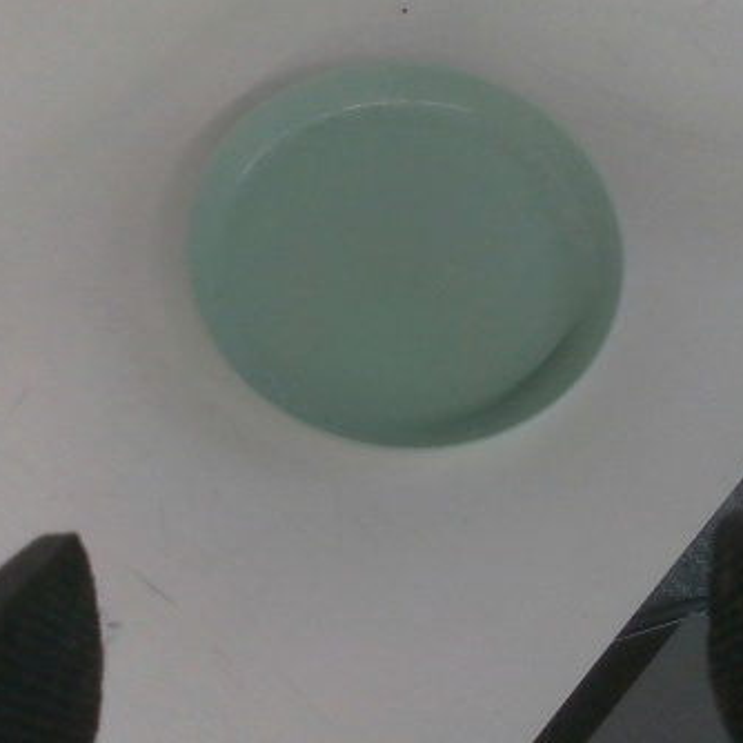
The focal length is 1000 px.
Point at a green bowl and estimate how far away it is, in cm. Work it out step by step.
Location: (405, 234)
Edges: (190, 255), (619, 255)
Apparent size = 619 - 190 = 429 px
True size: about 18.4 cm
Depth = focal length * true size / apparent size = 1000 * 18.4 / 429 = 42.9 cm
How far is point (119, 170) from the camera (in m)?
0.469
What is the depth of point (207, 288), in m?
0.421
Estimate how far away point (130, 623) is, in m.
0.375
